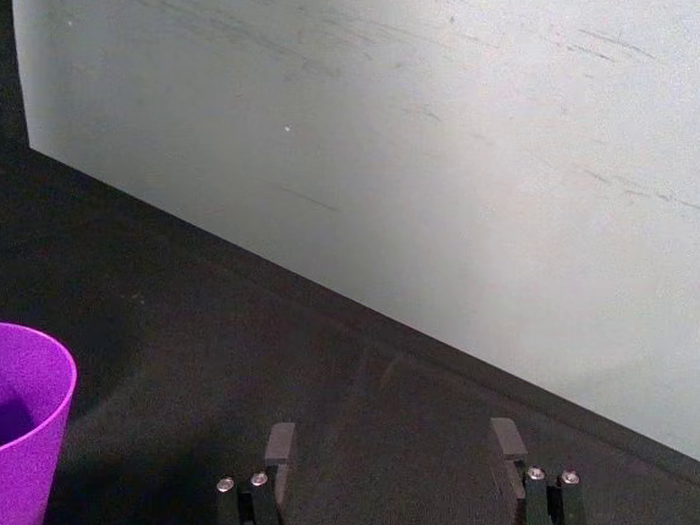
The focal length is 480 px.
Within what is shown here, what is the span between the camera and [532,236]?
65.3 cm

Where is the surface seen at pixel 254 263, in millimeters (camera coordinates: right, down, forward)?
(-84, 1, 426)

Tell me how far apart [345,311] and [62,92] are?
73.1 cm

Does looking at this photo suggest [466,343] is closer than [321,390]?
No

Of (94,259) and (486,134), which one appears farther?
(486,134)

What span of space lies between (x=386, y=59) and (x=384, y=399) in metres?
0.472

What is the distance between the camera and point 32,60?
0.822 meters

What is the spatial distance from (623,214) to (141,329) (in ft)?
1.880

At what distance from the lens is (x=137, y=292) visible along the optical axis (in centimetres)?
35.4

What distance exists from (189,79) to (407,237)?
41.2 cm

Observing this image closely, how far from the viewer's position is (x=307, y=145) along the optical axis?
2.339ft

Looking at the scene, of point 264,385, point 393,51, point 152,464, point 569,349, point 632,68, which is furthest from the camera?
point 569,349

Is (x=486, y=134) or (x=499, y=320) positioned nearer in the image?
(x=486, y=134)

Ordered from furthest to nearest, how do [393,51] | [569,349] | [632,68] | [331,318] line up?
[569,349], [393,51], [632,68], [331,318]

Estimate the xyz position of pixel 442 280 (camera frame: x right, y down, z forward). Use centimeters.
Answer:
(13.9, 2.7, 72.1)

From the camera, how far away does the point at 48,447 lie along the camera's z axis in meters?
0.163

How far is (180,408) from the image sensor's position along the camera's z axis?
0.285 m

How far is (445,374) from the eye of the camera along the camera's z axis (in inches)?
14.70

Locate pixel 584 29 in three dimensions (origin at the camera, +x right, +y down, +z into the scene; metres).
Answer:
(0.272, -0.270, 0.546)

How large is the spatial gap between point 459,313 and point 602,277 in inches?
8.05

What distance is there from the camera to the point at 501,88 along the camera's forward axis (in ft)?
1.963

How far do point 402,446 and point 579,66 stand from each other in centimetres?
49.5

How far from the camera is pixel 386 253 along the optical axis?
0.734 m
